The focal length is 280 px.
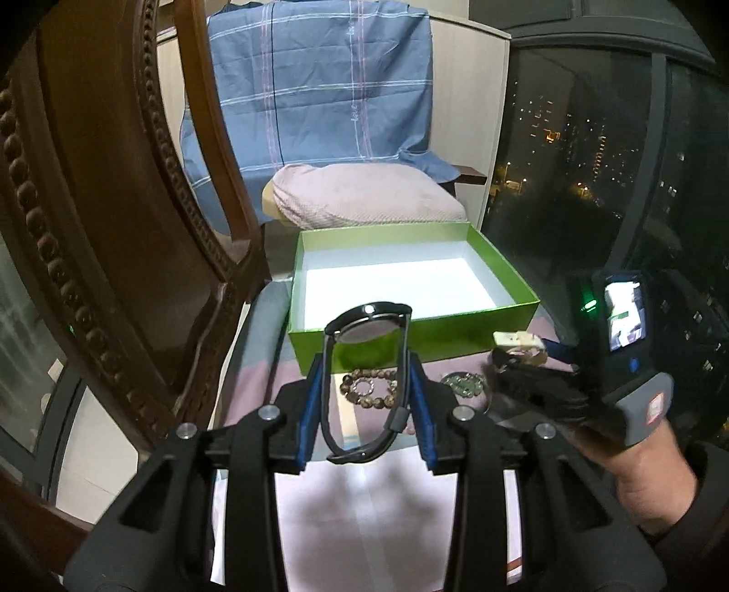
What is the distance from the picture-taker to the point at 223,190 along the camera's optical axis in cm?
28.7

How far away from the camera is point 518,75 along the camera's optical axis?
791 millimetres

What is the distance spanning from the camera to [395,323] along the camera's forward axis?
0.392 feet

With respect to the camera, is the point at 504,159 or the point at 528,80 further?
the point at 504,159

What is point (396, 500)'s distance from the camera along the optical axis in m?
0.185

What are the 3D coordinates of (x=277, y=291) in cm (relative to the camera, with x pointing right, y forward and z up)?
(-11.7, 36.4, -0.3)

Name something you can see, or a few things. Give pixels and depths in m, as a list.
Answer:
- black watch (364, 382): 0.283 m

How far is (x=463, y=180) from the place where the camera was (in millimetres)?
900

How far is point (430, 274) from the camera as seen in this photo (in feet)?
1.412

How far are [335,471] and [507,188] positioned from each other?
1.272m

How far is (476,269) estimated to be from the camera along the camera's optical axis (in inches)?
16.48

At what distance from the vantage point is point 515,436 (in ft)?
0.212

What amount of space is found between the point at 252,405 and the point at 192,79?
1.142ft

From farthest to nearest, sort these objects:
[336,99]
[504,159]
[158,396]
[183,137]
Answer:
[504,159] > [336,99] > [183,137] > [158,396]

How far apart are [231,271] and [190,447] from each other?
24.1cm

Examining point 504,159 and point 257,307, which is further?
point 504,159

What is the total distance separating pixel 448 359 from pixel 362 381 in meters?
0.102

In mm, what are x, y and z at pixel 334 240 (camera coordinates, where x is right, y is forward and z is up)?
(-46, 413, 74)
